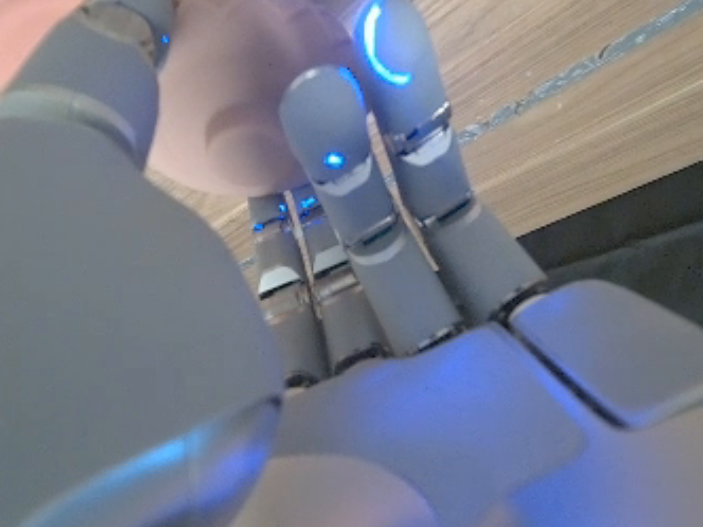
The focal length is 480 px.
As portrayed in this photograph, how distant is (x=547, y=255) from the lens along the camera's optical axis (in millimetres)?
558

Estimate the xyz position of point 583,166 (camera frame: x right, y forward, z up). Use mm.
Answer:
(213, 435, 83)

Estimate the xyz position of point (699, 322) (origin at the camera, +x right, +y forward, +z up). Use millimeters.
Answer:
(335, 458, -52)

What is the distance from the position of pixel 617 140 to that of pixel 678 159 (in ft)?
0.37

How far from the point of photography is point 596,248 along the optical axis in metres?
0.53

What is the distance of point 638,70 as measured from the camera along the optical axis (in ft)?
1.05

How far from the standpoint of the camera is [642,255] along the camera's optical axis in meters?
0.50

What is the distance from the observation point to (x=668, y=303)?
47.6 cm

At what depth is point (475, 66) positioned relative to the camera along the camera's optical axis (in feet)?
0.93

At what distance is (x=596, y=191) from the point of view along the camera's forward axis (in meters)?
0.50

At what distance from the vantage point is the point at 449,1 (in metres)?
0.23

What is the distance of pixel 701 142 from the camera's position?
43.7 cm

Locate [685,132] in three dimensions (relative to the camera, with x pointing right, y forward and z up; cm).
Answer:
(29.3, 41.4, 10.6)
